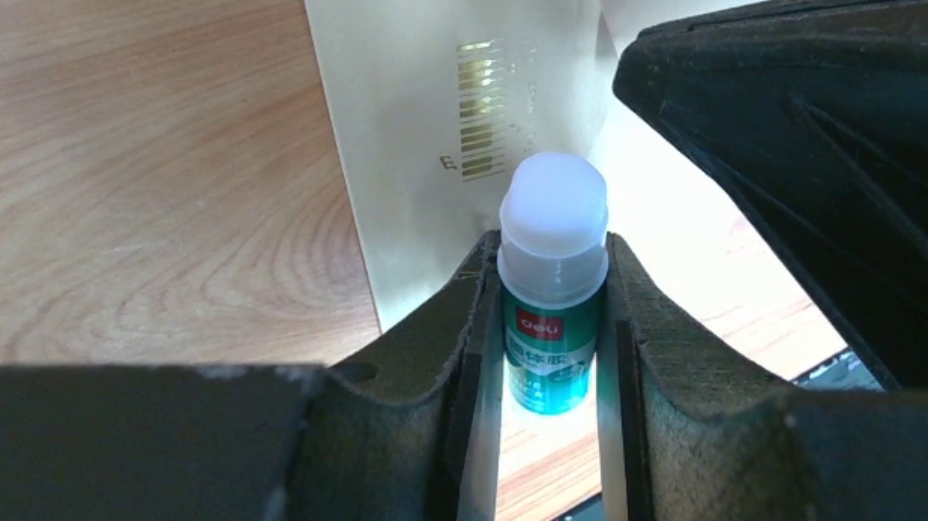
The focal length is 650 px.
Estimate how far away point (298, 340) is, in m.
0.14
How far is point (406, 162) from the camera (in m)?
0.13
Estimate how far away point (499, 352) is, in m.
0.12
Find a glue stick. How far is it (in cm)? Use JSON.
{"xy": [553, 213], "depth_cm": 9.9}
